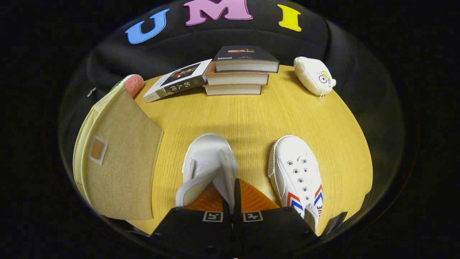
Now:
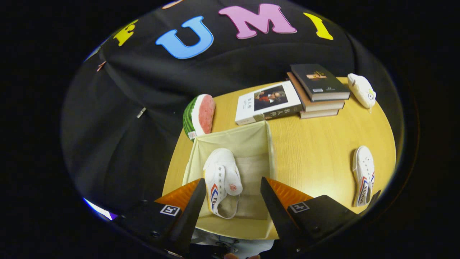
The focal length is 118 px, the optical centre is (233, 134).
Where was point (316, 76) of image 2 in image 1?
[241, 50]
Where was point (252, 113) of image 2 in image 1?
[157, 88]
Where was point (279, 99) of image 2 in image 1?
[185, 74]
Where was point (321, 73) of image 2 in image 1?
[251, 50]
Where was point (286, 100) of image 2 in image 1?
[190, 74]
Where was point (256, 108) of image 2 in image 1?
[162, 84]
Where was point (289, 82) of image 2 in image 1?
[210, 59]
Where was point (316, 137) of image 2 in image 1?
[215, 115]
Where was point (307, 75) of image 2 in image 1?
[230, 50]
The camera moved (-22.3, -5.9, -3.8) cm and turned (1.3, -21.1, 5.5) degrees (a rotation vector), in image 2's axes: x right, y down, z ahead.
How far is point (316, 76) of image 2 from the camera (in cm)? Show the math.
Match in image 1: (241, 50)
Lens distortion: too large to triangulate
Depth by eye ~ 32.5 cm
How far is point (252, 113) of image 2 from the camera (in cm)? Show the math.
Match in image 1: (157, 88)
Lens distortion: too large to triangulate
Depth by eye ~ 44.0 cm
